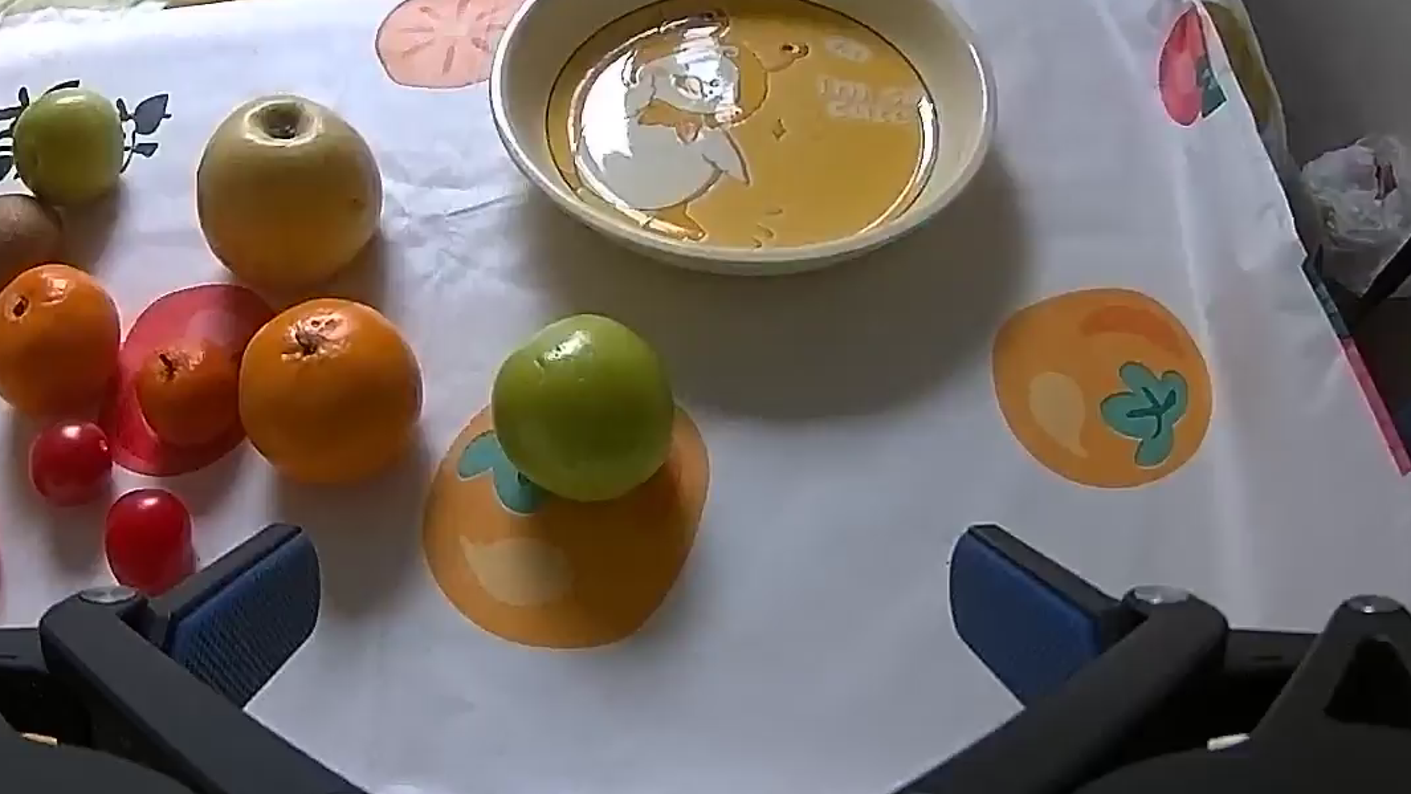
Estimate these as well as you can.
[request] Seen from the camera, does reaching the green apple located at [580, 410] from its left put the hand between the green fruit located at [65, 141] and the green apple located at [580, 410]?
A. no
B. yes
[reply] B
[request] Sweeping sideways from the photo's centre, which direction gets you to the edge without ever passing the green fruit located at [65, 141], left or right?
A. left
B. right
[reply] B
